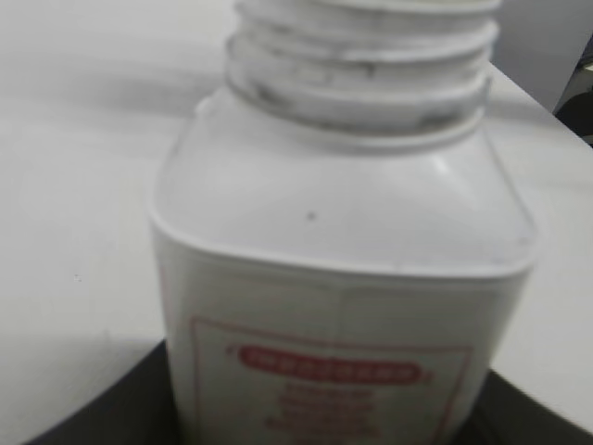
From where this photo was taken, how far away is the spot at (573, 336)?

18.7 centimetres, roughly.

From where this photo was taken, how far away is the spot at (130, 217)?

19.9 centimetres, roughly.

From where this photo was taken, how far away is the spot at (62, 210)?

19.3 centimetres, roughly.

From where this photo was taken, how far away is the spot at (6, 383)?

12.8 centimetres, roughly.

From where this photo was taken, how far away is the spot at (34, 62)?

32.0 centimetres, roughly.

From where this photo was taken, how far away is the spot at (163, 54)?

37.0 centimetres, roughly.

